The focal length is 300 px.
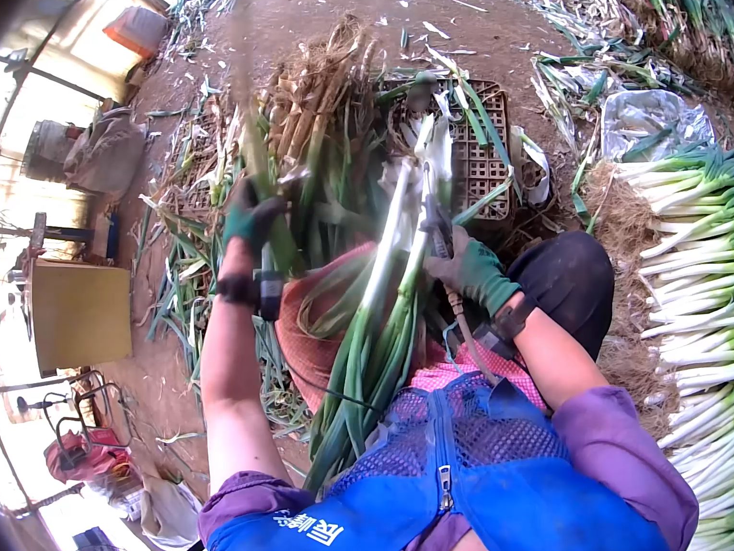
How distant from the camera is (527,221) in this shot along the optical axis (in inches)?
30.14

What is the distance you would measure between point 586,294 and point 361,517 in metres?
0.383

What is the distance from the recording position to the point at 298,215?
0.609 m

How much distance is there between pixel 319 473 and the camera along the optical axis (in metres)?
0.358

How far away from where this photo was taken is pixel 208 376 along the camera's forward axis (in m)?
0.313

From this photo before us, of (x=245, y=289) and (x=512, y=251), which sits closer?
(x=245, y=289)

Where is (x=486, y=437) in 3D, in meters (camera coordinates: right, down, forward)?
(0.114, 0.156, 0.236)

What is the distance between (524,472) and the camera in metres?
0.185

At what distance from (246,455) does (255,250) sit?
0.274 m

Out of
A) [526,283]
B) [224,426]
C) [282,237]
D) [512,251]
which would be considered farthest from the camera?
[512,251]

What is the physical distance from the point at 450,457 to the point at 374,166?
0.572m

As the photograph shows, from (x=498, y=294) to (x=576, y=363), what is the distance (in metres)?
0.145

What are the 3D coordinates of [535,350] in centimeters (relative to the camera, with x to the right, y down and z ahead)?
(22.0, 9.8, 33.2)

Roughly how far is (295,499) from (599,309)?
44.2 cm

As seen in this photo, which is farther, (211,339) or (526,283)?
(526,283)

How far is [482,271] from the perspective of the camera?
0.394 m

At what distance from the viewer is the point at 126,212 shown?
1383 mm

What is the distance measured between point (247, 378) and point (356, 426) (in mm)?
156

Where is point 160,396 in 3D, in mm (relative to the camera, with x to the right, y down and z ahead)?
(-1192, 673, 1270)

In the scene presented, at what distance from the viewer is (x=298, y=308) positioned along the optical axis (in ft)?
1.482

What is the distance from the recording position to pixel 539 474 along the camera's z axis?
0.589 feet

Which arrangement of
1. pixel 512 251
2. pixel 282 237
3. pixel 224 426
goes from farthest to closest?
1. pixel 512 251
2. pixel 282 237
3. pixel 224 426
